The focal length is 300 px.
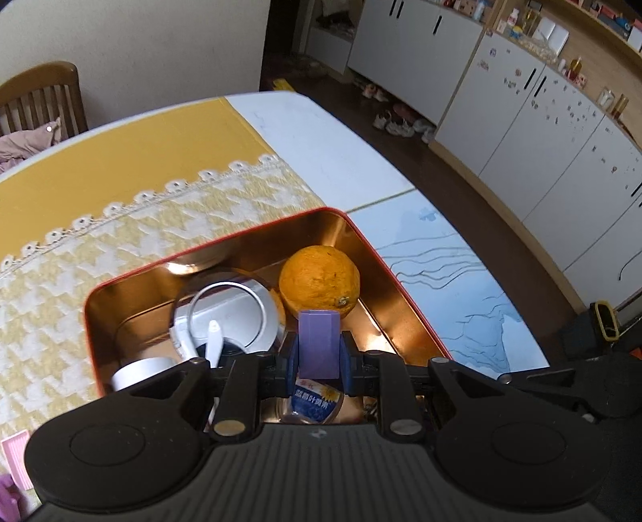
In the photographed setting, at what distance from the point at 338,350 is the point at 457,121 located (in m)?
1.949

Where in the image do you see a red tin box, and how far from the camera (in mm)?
[224,241], 179 mm

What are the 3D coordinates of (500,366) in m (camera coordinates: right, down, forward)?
(0.173, 0.094, 0.237)

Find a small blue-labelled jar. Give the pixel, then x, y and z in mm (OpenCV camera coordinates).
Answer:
(314, 402), at (-2, 81, 170)

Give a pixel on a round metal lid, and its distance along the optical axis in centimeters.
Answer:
(228,311), 18.3 centimeters

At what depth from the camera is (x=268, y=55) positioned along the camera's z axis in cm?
227.6

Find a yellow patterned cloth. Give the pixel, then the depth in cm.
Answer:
(120, 225), 23.4 cm

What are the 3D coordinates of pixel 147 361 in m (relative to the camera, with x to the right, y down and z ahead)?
(-0.091, 0.050, 0.136)

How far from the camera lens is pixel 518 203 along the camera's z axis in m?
1.488

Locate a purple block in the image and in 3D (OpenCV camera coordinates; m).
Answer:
(318, 341), at (0.000, 0.035, 0.141)

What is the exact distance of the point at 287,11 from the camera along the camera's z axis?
202.3 cm

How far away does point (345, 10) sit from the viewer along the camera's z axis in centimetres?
201.8

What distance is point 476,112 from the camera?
1.452 meters

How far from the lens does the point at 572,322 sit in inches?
51.27

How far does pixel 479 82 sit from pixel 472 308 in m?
1.741

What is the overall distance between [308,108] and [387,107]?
1.983 meters

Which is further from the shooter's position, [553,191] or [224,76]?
[553,191]

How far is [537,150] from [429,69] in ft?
2.841

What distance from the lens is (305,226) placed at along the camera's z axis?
0.211 m

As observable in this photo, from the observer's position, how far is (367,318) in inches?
8.97

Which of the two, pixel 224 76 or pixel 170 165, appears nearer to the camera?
pixel 170 165

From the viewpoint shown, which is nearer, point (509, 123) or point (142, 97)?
point (142, 97)

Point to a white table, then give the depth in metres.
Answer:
(321, 153), 0.349 metres
